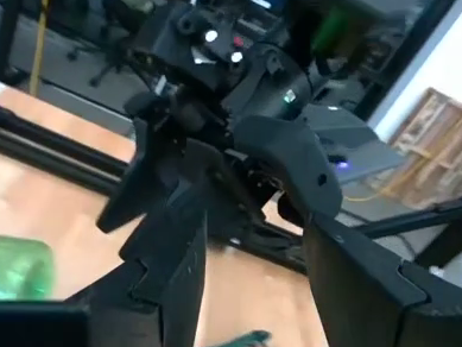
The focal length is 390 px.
In image space, the end effector points at the green spray bottle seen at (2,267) after moving down.
The green spray bottle lies to the gripper's left.
The remaining forward travel before the fingers are even with the green spray bottle is 16 centimeters.
